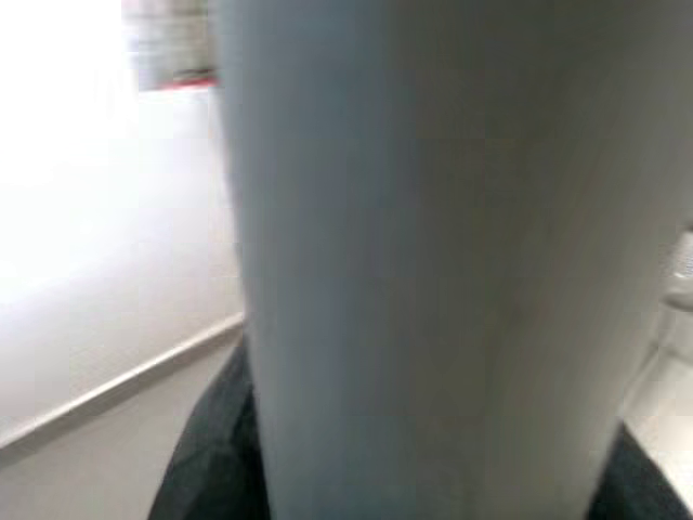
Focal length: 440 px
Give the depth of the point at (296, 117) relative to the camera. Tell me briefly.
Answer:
It's 6 cm away.
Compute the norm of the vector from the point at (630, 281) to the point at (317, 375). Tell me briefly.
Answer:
The distance is about 5 cm.
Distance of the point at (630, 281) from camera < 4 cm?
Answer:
Nope.
